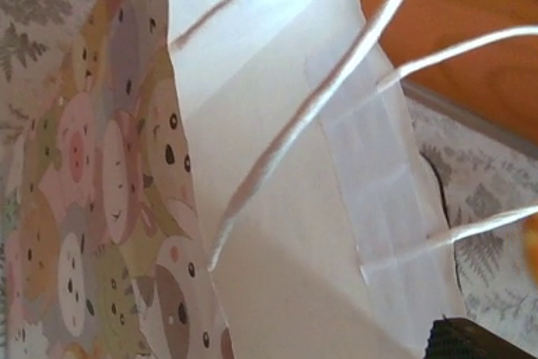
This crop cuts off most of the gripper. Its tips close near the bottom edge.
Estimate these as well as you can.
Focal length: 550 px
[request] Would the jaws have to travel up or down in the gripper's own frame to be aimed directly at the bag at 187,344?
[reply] You'd move down.
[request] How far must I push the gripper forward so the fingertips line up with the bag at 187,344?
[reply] About 0.055 m along the axis.
